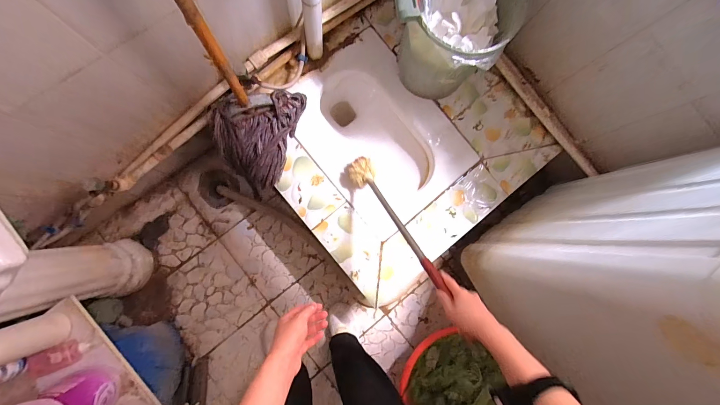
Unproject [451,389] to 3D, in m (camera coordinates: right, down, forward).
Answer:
(0.299, 0.612, 1.022)

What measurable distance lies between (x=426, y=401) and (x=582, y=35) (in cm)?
122.8

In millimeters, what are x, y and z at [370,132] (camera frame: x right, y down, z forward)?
(37, -260, 1152)

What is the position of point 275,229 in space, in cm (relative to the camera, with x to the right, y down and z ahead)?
(-30.6, 9.8, 113.8)

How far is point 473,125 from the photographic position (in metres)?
1.04

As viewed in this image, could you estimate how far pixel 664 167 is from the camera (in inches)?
34.87

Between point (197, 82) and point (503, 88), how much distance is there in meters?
0.96

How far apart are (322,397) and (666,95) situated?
4.323 feet

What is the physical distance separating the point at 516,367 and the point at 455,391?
734 mm

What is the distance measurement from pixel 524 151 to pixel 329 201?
69.2 cm

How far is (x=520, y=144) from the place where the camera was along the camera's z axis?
3.517 feet

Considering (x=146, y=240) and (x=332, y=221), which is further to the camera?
(x=146, y=240)

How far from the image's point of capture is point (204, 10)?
646 mm

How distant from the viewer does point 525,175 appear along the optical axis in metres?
1.06

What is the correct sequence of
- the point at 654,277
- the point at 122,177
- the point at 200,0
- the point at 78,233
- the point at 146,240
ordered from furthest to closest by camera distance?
the point at 146,240 > the point at 78,233 > the point at 122,177 > the point at 200,0 > the point at 654,277

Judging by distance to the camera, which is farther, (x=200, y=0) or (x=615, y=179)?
(x=615, y=179)

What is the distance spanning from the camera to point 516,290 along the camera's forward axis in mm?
833

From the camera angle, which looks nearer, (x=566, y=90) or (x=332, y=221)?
(x=332, y=221)

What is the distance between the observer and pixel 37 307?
69.5 cm

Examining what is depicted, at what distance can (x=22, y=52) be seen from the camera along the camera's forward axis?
0.49m

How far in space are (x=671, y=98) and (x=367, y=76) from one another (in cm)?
82.2

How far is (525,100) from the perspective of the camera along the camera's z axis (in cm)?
108.5

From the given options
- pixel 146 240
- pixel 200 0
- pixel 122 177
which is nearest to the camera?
pixel 200 0
